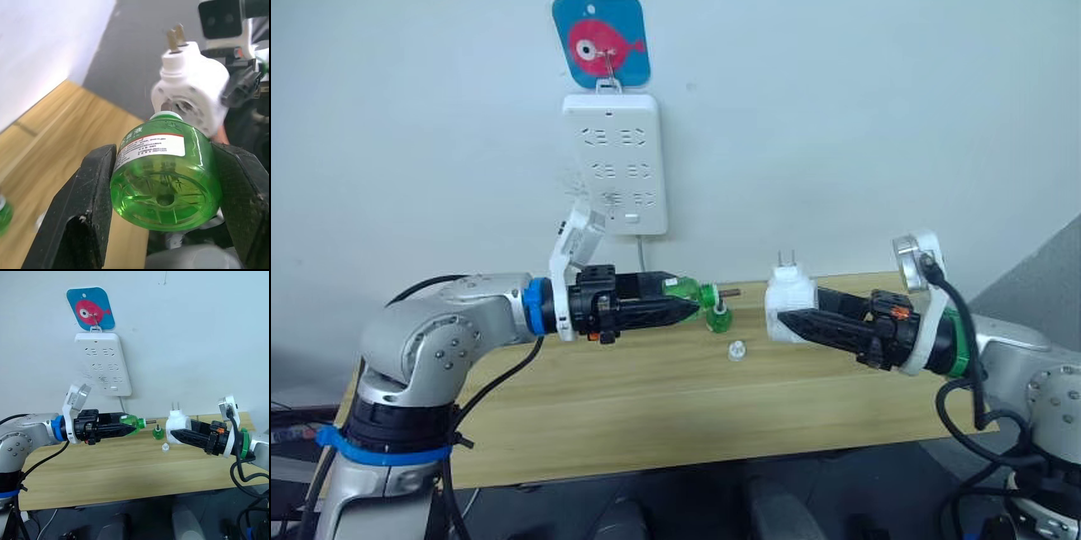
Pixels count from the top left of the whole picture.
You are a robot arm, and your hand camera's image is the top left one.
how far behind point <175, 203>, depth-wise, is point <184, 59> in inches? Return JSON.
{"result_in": 2.3}
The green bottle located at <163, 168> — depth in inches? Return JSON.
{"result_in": 3.0}
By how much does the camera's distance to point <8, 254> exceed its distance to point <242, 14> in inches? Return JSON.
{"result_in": 2.8}
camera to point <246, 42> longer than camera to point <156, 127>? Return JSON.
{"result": true}
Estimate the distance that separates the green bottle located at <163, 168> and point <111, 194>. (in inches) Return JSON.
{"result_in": 1.0}
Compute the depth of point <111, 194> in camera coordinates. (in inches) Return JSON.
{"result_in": 3.5}
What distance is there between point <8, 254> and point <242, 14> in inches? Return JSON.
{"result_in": 13.9}
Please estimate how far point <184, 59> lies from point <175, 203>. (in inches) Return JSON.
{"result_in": 3.8}
